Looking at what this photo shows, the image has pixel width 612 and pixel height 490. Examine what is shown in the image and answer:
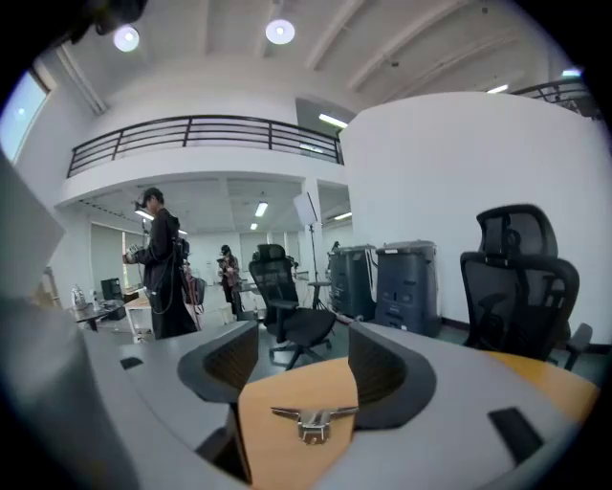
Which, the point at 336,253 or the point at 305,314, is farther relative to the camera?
the point at 336,253

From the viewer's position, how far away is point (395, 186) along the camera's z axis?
1896mm

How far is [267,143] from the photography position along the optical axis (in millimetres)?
2346

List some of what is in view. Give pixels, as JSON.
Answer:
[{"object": "clip", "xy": [313, 418]}]

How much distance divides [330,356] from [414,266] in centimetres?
122.0

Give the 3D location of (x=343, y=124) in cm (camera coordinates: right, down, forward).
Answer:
(142.1, -424.2, 395.2)

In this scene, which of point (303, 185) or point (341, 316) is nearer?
point (341, 316)

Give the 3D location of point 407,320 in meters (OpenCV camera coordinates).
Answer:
(1.073, 0.728, 1.186)

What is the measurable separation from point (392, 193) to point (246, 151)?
2479 millimetres

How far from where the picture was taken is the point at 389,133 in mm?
1784

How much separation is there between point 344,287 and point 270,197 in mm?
2877

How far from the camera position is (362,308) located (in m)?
1.893

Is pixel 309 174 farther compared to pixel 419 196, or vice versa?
pixel 309 174

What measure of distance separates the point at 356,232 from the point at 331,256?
35.58 inches

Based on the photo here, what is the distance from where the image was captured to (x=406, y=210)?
178.1 centimetres

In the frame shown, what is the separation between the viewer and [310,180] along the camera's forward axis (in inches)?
100.25

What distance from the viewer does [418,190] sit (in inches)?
62.63

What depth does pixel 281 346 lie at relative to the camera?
152.7cm
